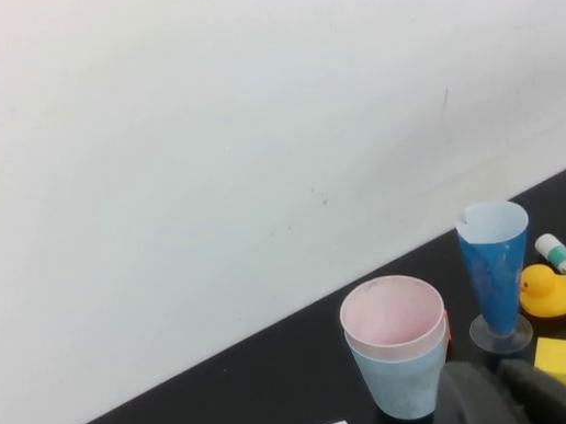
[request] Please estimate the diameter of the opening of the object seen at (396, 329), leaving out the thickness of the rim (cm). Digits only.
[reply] 6.9
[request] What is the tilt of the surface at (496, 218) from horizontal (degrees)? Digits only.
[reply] 32
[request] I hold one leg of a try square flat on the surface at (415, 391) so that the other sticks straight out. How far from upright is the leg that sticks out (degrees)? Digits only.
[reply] 78
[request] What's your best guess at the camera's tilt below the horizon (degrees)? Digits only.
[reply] 32
